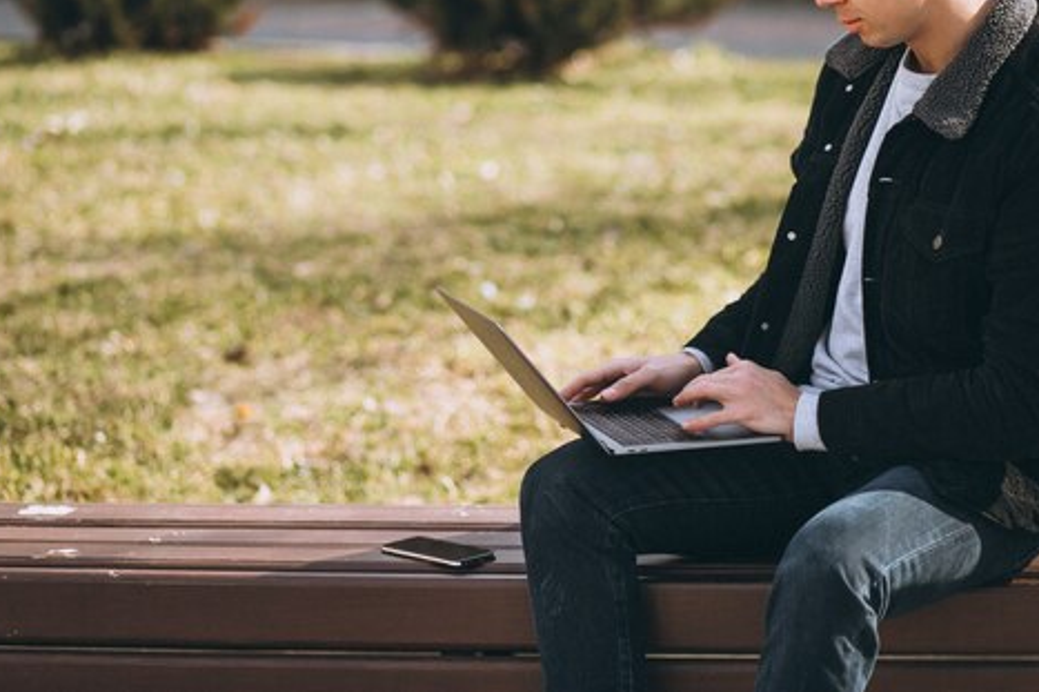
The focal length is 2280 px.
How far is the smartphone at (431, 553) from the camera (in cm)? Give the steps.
Edge pixels: (385, 543), (489, 563)
True span parallel to the image plane ~ 16.3 cm
Span in pixels = sqrt((489 - 385)**2 + (563 - 543)**2) = 106 px
Distance from the camera = focal length * true span / span in pixels = 2280 * 16.3 / 106 = 350.6 cm
